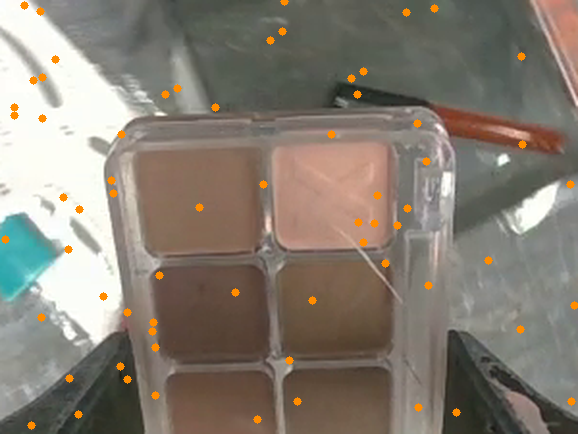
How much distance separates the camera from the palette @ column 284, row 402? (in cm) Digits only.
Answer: 14.3
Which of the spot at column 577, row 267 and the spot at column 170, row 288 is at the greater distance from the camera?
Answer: spot at column 577, row 267
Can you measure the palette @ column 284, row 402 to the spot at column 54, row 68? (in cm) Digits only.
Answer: 25.1
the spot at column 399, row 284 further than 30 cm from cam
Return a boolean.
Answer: false
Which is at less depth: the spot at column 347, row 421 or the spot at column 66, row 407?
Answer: spot at column 66, row 407
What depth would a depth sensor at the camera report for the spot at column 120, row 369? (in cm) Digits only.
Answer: 12.3
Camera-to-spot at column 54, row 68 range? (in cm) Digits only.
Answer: 35.5
